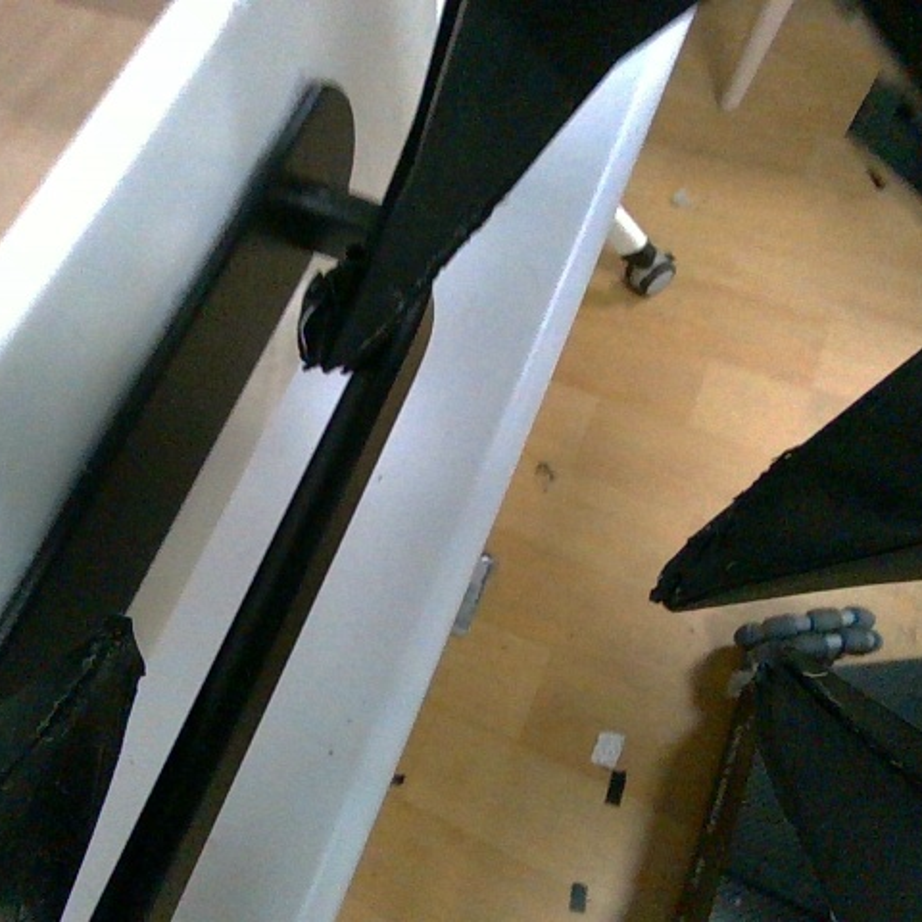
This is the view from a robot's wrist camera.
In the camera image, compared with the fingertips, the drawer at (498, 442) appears higher.
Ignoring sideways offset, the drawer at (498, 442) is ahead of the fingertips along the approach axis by 17.3 centimetres.
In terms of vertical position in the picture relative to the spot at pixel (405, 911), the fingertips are further up.
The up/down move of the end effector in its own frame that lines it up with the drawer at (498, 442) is 6.3 centimetres down.
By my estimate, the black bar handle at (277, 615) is 10.6 centimetres from the camera.
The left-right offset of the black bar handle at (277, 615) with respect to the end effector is 2.1 centimetres to the left.
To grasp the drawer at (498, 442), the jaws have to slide right.
